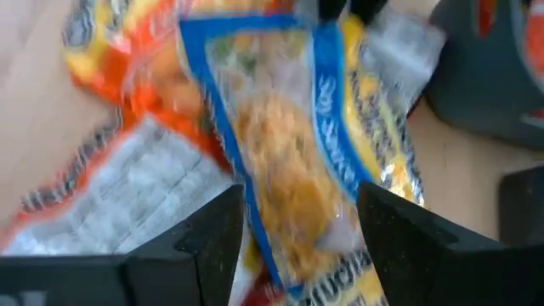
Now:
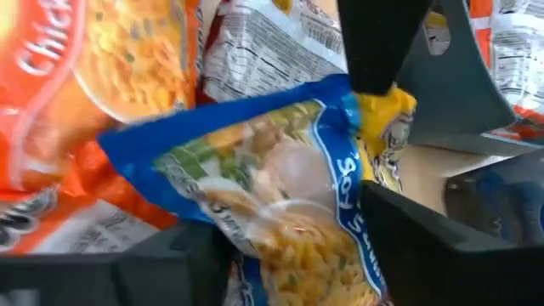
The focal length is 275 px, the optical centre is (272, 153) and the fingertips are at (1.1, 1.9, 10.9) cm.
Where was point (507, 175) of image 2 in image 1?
out of view
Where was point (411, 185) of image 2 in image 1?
[460, 175]
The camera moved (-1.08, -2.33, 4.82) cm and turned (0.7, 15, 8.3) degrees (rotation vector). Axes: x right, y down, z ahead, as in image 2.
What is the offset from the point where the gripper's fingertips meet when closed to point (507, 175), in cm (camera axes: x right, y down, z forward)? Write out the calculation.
Match in image 1: out of view, so can't triangulate
Depth by eye ≈ 20.3 cm
Right of the camera ≈ 17.5 cm
Down from the camera ≈ 1.6 cm
Offset = (right, down, depth) - fingertips = (17.5, 1.6, 20.3) - (1.1, 1.9, 10.9) = (16.4, -0.3, 9.4) cm
Would closing now pinch that exact spot? no
